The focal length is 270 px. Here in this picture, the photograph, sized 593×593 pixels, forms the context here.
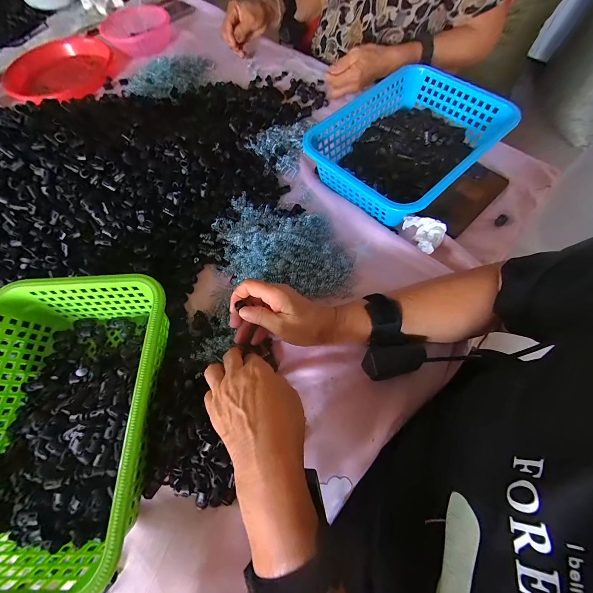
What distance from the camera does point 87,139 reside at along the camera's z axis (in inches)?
14.58

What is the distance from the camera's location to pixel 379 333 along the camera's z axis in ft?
1.018

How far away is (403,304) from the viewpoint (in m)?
0.325

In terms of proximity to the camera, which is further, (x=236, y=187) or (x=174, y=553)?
(x=236, y=187)

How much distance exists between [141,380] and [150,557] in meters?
0.184

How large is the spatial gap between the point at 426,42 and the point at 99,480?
934 mm

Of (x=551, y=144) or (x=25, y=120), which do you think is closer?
(x=25, y=120)

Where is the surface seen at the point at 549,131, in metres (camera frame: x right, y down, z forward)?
(1.078, -0.702, 1.145)

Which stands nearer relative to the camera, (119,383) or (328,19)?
(119,383)

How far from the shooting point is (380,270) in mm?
414

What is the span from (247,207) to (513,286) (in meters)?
0.370

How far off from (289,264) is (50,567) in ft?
1.286

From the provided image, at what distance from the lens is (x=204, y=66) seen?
659 millimetres

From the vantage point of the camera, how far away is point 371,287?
40.3 centimetres

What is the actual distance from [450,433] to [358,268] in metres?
0.241

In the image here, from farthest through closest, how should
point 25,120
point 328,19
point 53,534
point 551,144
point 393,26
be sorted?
point 551,144 > point 328,19 > point 393,26 > point 25,120 > point 53,534

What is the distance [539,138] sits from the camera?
46.19 inches

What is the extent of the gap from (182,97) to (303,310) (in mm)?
569

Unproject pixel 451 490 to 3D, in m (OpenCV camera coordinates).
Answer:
(0.125, 0.157, 0.218)

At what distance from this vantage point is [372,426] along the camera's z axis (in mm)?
314

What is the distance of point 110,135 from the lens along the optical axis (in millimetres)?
402

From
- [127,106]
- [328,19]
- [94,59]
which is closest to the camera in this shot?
[127,106]

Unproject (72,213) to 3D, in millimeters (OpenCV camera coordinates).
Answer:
(-295, -110, 355)
